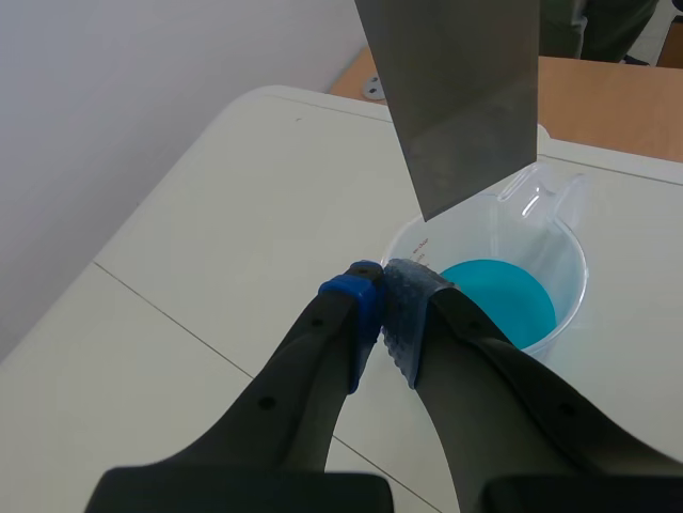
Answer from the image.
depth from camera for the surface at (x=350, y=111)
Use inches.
Somewhere near 16.5 in.

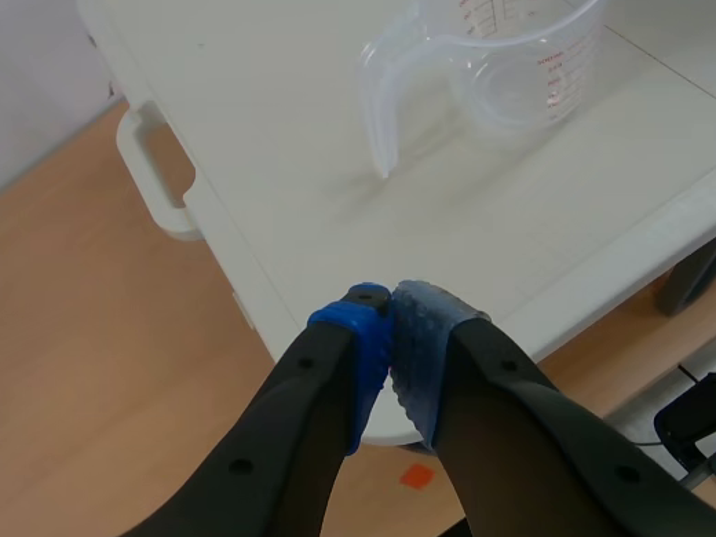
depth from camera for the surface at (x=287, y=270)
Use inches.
Somewhere near 12.5 in.

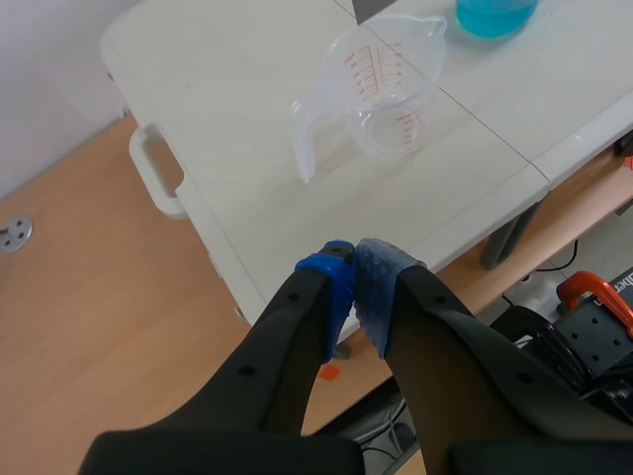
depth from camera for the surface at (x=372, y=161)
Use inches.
Somewhere near 14.3 in.

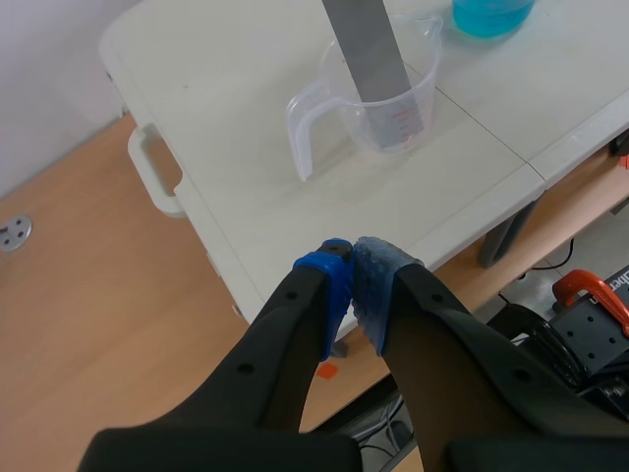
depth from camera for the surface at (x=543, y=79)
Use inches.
Somewhere near 13.9 in.

